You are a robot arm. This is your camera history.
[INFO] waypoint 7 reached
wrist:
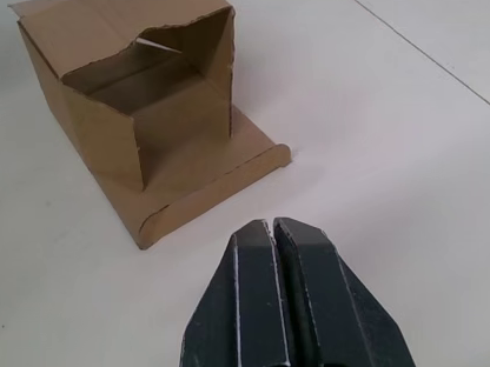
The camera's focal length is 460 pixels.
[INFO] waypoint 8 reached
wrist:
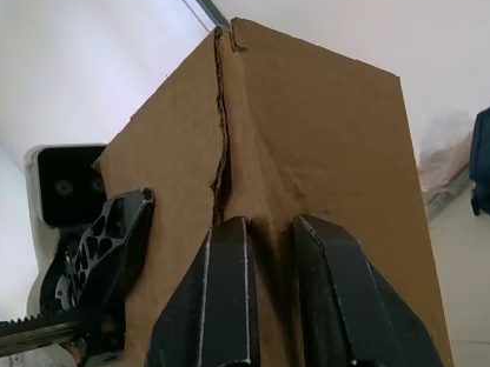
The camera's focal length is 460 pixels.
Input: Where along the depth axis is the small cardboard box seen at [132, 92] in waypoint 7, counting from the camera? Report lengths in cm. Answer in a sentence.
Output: The small cardboard box seen at [132, 92] in waypoint 7 sits about 30.5 centimeters away.
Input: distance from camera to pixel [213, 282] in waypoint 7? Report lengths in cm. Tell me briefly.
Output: Roughly 7.3 centimeters from the viewpoint.
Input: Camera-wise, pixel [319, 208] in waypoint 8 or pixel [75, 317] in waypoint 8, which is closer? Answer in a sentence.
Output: Pixel [319, 208] in waypoint 8 is nearer the lens.
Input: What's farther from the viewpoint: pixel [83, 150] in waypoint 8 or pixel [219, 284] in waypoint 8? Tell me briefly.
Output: Farther: pixel [83, 150] in waypoint 8
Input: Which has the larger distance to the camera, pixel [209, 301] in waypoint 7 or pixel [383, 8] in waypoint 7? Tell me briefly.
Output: Pixel [383, 8] in waypoint 7.
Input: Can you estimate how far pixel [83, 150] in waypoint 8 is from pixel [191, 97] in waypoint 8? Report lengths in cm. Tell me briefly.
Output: roughly 12.6 centimeters
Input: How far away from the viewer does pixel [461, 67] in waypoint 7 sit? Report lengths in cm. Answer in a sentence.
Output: The camera is 32.5 centimeters from pixel [461, 67] in waypoint 7.
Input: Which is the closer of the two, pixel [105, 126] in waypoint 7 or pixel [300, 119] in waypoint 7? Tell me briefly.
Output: Looks like pixel [105, 126] in waypoint 7.
